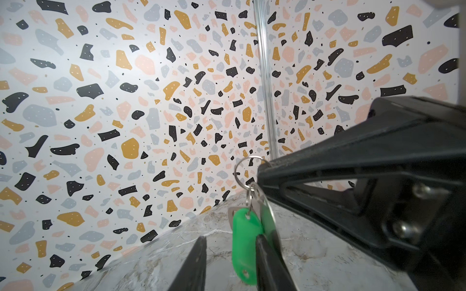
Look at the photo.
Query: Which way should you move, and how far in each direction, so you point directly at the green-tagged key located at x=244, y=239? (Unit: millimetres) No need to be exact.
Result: In the wrist camera view, aligning the jaws with the green-tagged key located at x=244, y=239 takes a move of 9 mm right and 3 mm up.
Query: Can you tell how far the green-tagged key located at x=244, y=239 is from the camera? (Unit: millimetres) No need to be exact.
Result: As far as I can tell, the green-tagged key located at x=244, y=239 is 95 mm from the camera.
